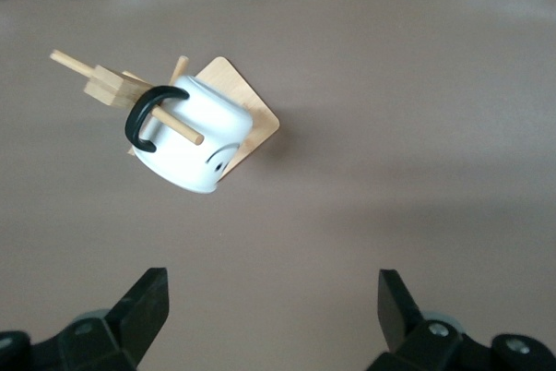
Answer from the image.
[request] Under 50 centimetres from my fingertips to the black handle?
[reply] yes
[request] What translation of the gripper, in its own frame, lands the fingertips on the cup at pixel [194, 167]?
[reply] 8.6 centimetres to the left / 3.4 centimetres up / 17.4 centimetres forward
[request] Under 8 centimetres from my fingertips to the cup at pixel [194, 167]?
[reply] no
